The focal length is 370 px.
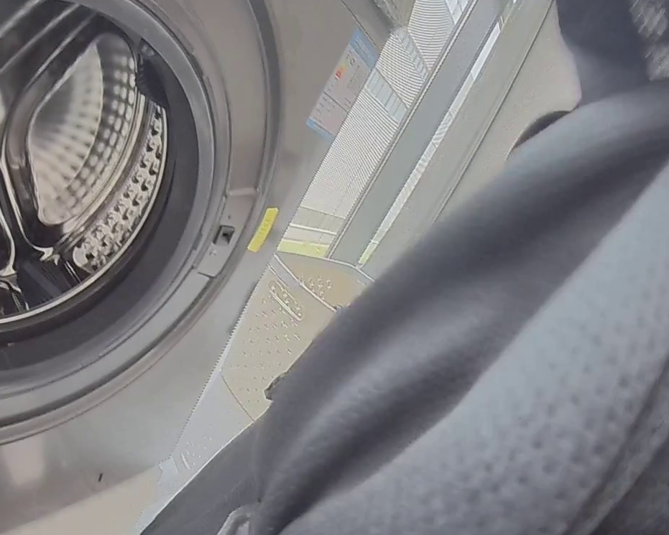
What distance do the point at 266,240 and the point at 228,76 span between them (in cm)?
19.8

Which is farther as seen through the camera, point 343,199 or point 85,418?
point 343,199

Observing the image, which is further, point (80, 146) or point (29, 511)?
point (80, 146)

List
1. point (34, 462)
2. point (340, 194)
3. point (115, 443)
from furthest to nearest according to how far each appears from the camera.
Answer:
1. point (340, 194)
2. point (115, 443)
3. point (34, 462)

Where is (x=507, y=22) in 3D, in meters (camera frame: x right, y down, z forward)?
(1.038, -1.420, 1.935)

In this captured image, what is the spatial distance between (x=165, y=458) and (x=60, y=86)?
23.86 inches

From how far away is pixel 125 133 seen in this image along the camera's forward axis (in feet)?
1.631

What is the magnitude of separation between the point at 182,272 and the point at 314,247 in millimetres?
1737

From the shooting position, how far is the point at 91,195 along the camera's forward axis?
19.93 inches

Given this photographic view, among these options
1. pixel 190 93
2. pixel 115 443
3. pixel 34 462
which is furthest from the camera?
pixel 115 443

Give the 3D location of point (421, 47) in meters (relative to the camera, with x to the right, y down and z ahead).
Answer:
(0.430, -1.031, 1.653)

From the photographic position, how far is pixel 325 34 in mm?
315

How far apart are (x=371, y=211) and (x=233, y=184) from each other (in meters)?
1.800

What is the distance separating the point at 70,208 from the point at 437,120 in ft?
6.176

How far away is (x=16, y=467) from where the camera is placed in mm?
267

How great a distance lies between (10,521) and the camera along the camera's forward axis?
11.52 inches

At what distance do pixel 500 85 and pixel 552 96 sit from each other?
33.4 centimetres

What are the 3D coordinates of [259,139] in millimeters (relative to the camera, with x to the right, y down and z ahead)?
(-67, -120, 336)

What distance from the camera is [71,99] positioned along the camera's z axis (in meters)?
0.409

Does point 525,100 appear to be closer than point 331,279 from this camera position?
No

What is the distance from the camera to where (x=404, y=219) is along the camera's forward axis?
2.145 m

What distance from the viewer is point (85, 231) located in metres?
0.505

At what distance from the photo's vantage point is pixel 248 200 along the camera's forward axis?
37.3 cm
